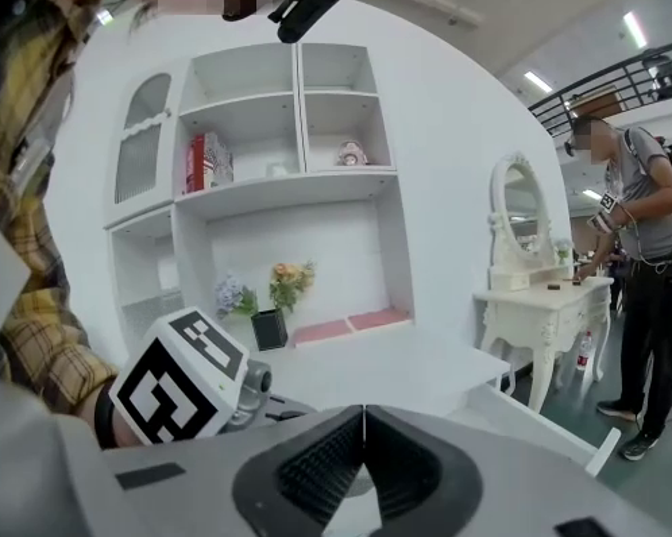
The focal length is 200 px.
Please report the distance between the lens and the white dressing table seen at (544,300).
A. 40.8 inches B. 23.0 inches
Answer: B. 23.0 inches
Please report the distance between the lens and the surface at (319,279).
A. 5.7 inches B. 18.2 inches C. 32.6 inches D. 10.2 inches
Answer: C. 32.6 inches
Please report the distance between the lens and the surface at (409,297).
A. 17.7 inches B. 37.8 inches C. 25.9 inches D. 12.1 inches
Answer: C. 25.9 inches
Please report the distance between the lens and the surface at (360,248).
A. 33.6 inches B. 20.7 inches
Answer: A. 33.6 inches
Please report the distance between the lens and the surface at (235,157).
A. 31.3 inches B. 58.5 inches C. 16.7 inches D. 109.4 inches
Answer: A. 31.3 inches
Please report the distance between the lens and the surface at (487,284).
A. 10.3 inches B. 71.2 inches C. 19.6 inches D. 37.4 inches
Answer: D. 37.4 inches
